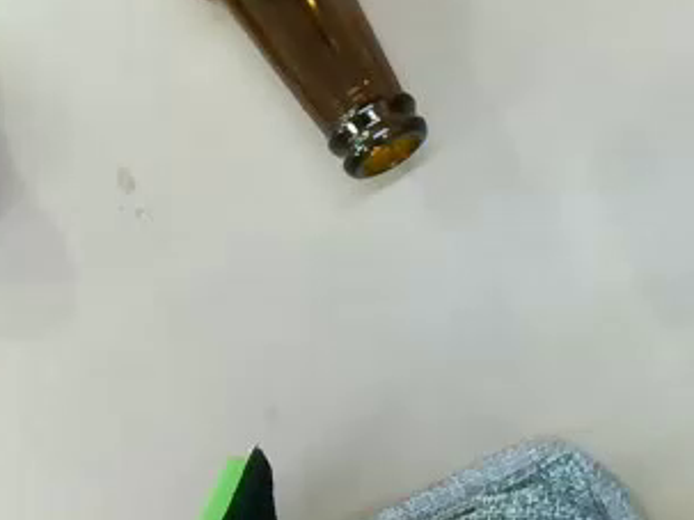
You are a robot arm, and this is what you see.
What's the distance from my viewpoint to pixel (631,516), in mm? Approximately 216 mm.
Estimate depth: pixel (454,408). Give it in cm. 23.6 cm or so.
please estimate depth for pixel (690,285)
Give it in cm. Maybe 22.5 cm.
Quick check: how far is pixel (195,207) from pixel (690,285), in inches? Estimated: 6.1 in.
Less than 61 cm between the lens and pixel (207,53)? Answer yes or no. Yes
